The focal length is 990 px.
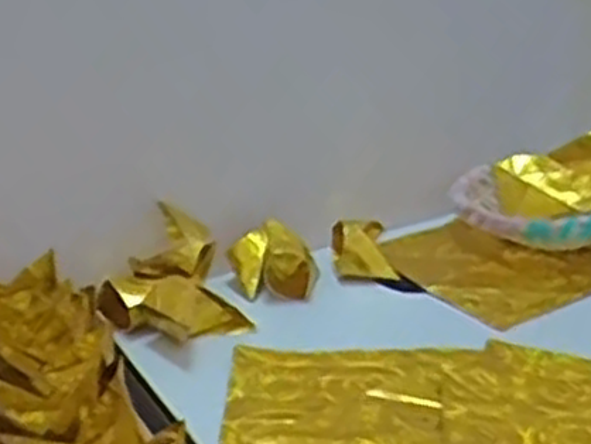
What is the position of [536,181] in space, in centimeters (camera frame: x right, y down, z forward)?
(16.1, -2.7, 66.8)

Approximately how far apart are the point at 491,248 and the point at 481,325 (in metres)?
0.089

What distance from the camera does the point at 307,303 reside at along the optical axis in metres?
0.613

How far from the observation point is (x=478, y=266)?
0.640 meters

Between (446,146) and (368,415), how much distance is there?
0.263 metres

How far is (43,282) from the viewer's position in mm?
561

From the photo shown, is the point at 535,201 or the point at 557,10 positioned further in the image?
the point at 535,201

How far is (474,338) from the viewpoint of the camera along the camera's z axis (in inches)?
23.05

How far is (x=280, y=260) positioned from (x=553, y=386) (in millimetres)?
191

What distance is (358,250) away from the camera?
627 millimetres

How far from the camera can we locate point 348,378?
524 mm

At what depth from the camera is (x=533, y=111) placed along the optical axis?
62.9 centimetres

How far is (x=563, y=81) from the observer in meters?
0.585

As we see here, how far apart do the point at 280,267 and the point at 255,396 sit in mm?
126

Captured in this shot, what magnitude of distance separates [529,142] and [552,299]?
0.124m

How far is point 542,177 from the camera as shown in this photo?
66.6cm

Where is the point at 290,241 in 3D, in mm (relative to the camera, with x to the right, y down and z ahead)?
(-3, 12, 606)

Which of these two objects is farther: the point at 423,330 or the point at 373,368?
the point at 423,330

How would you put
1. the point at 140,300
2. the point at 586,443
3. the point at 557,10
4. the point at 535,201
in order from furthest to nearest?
the point at 535,201 > the point at 140,300 > the point at 557,10 > the point at 586,443

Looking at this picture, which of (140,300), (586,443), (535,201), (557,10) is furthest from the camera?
(535,201)

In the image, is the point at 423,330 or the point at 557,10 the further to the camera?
the point at 423,330

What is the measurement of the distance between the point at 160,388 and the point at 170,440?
0.091 meters

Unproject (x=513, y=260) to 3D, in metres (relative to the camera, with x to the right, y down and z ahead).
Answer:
(0.144, 0.026, 0.653)
